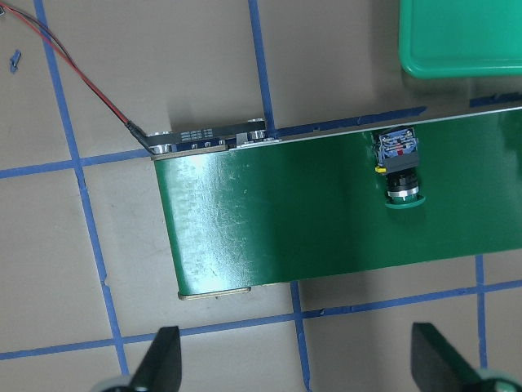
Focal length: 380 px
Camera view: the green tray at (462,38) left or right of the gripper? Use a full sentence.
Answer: For alignment with the green tray at (462,38), the direction of travel is right.
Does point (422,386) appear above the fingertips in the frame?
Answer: No.
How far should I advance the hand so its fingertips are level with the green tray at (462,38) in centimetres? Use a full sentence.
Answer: The forward offset of the green tray at (462,38) from the gripper's fingertips along the gripper's axis is 30.1 cm.
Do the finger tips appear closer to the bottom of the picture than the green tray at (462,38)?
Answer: Yes.
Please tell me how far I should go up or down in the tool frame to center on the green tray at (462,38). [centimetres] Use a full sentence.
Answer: On the wrist cam picture, the green tray at (462,38) is away from where the fingers aim, vertically, by 20.8 cm up.
